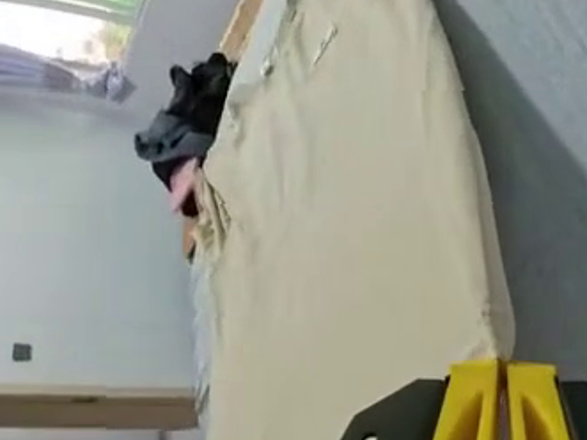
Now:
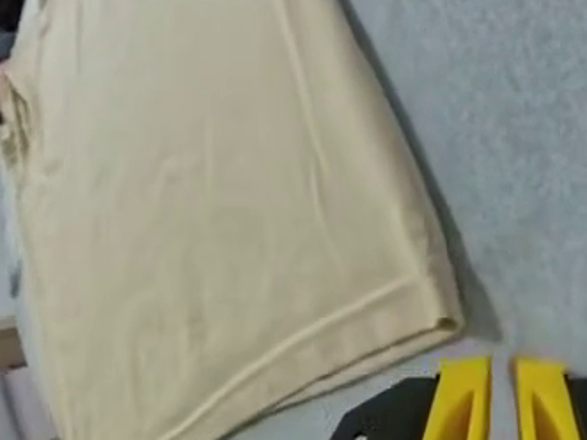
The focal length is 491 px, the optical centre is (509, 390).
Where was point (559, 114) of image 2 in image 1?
out of view
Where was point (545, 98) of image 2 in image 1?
out of view
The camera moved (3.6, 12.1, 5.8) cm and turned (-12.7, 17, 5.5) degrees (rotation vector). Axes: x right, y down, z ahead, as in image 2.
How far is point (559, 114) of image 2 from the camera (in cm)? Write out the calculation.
In image 1: out of view, so can't triangulate
Estimated depth ≈ 19.5 cm
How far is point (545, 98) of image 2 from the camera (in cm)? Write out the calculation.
In image 1: out of view, so can't triangulate
Estimated depth ≈ 19.6 cm
